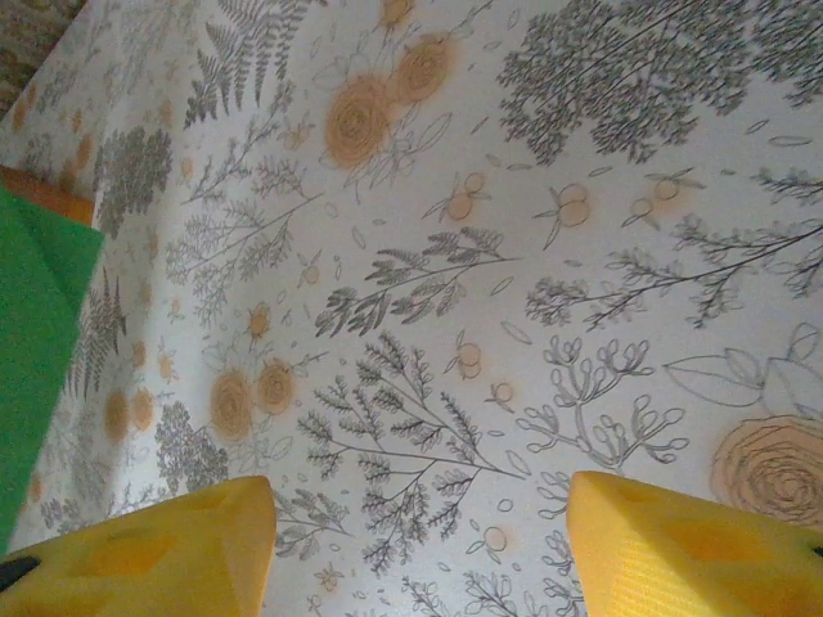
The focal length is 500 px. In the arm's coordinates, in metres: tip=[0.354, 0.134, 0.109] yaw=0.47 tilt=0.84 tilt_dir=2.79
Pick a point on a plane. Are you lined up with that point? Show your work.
Plane: at (32, 347)
Where the gripper would land if it went straight down: (591, 440)
Offset right in the image ≈ -0.219 m
Offset up in the image ≈ 0.039 m
Image right, in the arm's axes = (cos(yaw), sin(yaw)) = (cos(0.47), sin(0.47)) = (0.892, 0.453)
Image up, in the arm's axes = (-sin(yaw), cos(yaw)) = (-0.453, 0.892)
Move = offset right · image right + offset up · image up = -0.219 · (0.892, 0.453) + 0.039 · (-0.453, 0.892) = (-0.213, -0.064) m
New position = tip + move = (0.354, 0.134) + (-0.213, -0.064) = (0.141, 0.070) m
Length of the move = √((-0.213)² + (-0.064)²) = 0.222 m
Lined up (within 0.02 m)? 0.222 ≥ 0.02, so no
